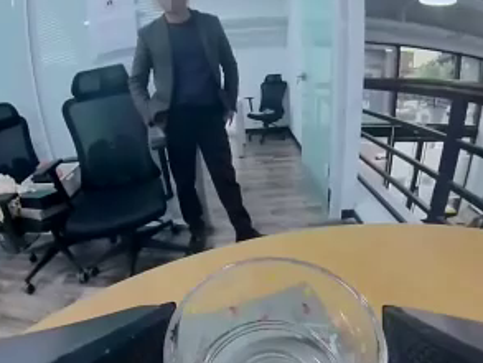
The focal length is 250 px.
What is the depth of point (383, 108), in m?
4.885
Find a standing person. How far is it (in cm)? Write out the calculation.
Location: (182, 101)
Edges: (140, 113), (236, 93)
Span in pixels = √((236 − 140)² + (113 − 93)²) = 98 px
True span ≈ 49.9 cm
Distance from the camera = focal length × true span / span in pixels = 250 × 49.9 / 98 = 127.3 cm
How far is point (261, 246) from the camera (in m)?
0.333
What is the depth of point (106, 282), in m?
1.277
